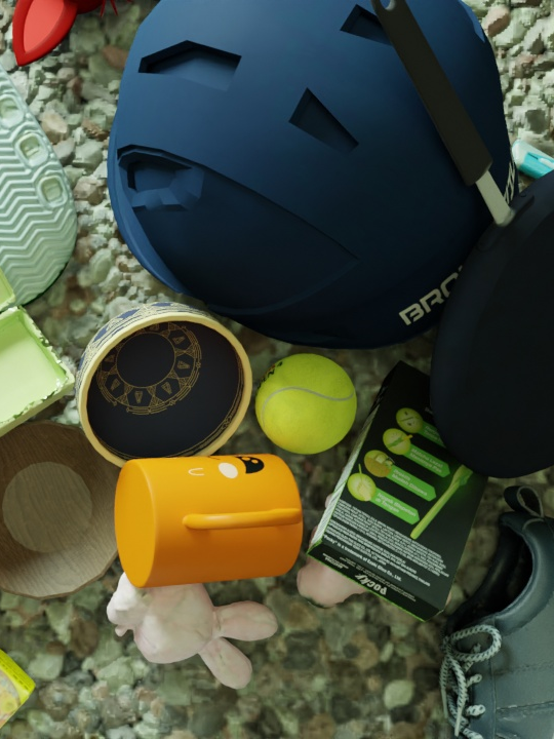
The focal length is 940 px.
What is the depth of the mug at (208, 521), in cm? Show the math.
Endpoints: (114, 521), (302, 521)
True span ≈ 11.4 cm
Span in pixels = 302 - 114 = 188 px
Distance = focal length * true span / span in pixels = 940 * 11.4 / 188 = 57.0 cm
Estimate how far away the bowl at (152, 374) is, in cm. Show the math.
Endpoints: (75, 385), (252, 385)
True span ≈ 11.5 cm
Span in pixels = 252 - 75 = 177 px
Distance = focal length * true span / span in pixels = 940 * 11.5 / 177 = 61.1 cm
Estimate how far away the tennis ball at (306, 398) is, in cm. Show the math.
Endpoints: (254, 404), (357, 404)
True span ≈ 6.6 cm
Span in pixels = 357 - 254 = 103 px
Distance = focal length * true span / span in pixels = 940 * 6.6 / 103 = 60.2 cm
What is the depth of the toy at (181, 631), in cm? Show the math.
Endpoints: (118, 581), (276, 631)
True span ≈ 10.9 cm
Span in pixels = sqrt((276 - 118)^2 + (631 - 581)^2) = 166 px
Distance = focal length * true span / span in pixels = 940 * 10.9 / 166 = 61.7 cm
